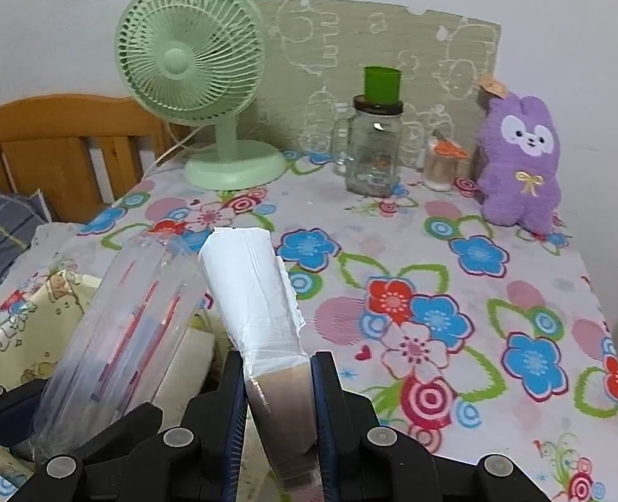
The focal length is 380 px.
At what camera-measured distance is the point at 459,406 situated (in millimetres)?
285

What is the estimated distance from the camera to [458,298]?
0.39m

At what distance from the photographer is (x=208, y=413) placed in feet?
0.28

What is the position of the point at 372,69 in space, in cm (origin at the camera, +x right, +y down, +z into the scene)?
(8.9, -24.5, 47.4)

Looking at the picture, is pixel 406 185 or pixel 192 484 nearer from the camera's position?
pixel 192 484

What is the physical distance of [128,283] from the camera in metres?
0.14

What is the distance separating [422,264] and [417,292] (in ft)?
0.16

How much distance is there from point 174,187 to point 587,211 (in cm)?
75.7

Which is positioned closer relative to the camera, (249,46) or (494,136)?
(249,46)

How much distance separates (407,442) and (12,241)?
1005mm

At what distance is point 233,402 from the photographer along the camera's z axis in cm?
9.0

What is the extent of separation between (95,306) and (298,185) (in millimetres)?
475

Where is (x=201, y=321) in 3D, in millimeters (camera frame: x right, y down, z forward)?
(-68, 44, 233)

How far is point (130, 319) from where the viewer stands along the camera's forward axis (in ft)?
0.43

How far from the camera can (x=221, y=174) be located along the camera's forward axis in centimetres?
56.5

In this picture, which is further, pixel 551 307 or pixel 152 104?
pixel 152 104

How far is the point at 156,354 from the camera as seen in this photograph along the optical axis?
0.442 ft

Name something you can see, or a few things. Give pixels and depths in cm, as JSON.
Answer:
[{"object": "floral tablecloth", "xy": [466, 327], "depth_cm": 35.7}, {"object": "white wrapped roll", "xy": [250, 290], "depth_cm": 12.5}]
